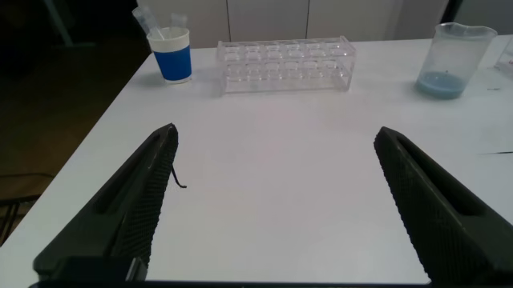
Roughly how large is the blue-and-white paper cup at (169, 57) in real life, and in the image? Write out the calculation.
True span ≈ 10.4 cm
Edges: (167, 28), (171, 82)
Span in pixels = √((171 - 167)² + (82 - 28)²) = 54 px
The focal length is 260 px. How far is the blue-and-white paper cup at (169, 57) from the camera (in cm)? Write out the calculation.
Distance = focal length · true span / span in pixels = 260 · 10.4 / 54 = 50.1 cm
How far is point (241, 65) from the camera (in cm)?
45.0
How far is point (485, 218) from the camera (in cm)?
6.9
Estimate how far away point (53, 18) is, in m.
2.705
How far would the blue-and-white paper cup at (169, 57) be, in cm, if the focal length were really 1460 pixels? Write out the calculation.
Distance = focal length · true span / span in pixels = 1460 · 10.4 / 54 = 281.2 cm
